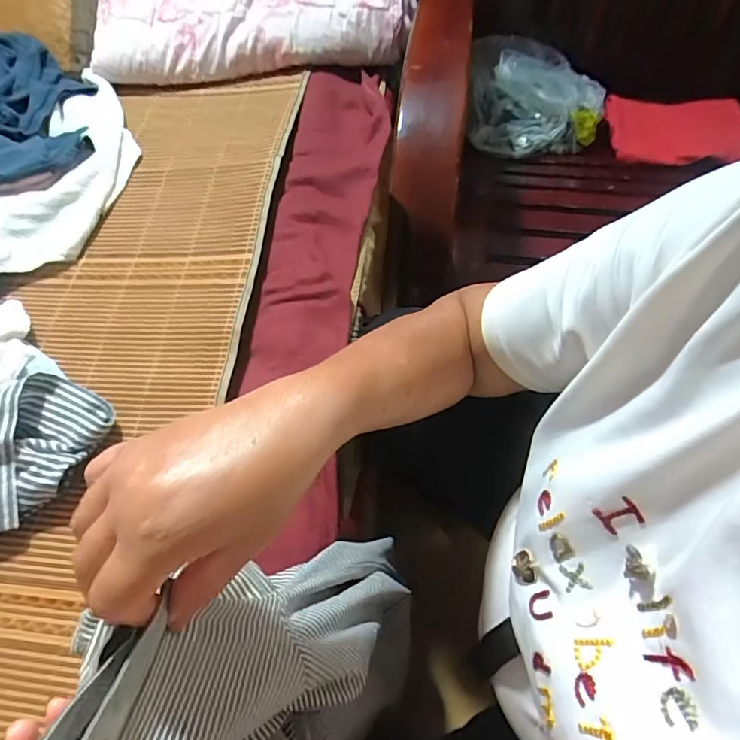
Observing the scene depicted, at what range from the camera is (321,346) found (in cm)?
55.9

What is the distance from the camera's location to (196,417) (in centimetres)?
26.8

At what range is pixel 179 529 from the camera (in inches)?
8.92

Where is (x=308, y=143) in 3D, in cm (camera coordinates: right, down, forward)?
(-7.8, -28.7, 65.7)

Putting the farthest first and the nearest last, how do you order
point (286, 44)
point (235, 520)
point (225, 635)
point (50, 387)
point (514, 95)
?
1. point (514, 95)
2. point (286, 44)
3. point (50, 387)
4. point (225, 635)
5. point (235, 520)

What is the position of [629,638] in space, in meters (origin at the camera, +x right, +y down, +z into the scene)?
(0.135, 0.140, 0.270)

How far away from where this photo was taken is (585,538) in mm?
298

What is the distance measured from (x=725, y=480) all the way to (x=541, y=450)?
0.13 metres

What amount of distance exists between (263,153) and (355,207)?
13.4cm

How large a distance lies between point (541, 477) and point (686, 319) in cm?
13.6

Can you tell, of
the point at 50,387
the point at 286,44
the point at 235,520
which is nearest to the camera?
the point at 235,520

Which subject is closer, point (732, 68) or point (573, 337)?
point (573, 337)

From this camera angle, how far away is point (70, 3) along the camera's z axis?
77.2 centimetres

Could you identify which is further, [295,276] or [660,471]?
[295,276]

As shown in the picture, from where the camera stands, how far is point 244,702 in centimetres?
28.7

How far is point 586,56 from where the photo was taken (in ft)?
2.99

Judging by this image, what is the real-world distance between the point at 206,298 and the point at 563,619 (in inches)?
17.62

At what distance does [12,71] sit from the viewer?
0.76 meters

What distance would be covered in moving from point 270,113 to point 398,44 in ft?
0.66

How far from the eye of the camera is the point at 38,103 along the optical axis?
71.2 cm

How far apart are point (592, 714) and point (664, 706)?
0.125 feet

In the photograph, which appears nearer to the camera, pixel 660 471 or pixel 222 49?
pixel 660 471

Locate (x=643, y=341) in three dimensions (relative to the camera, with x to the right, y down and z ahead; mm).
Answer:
(144, -15, 274)
